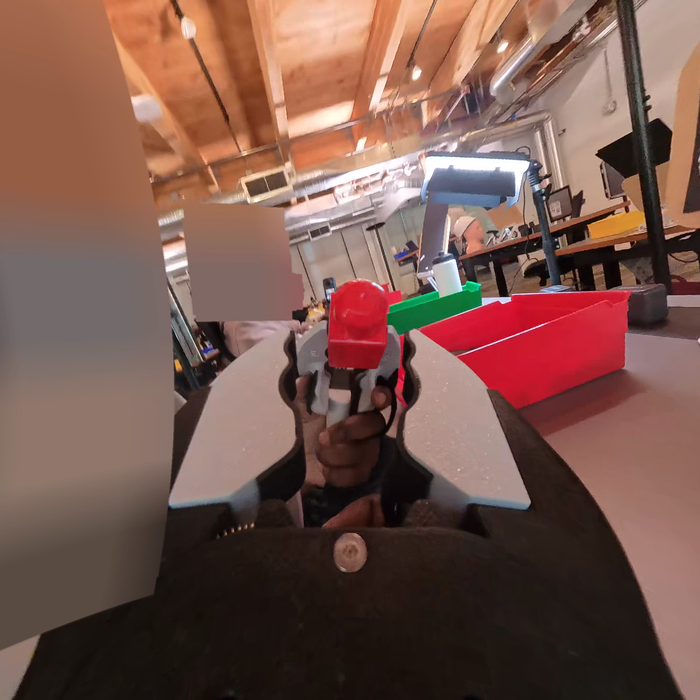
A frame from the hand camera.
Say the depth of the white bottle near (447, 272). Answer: About 911 mm.
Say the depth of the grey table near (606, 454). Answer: About 269 mm.
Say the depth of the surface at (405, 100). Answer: About 4602 mm.
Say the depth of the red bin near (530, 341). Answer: About 348 mm.
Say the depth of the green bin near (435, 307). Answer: About 850 mm.
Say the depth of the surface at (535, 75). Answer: About 4007 mm.
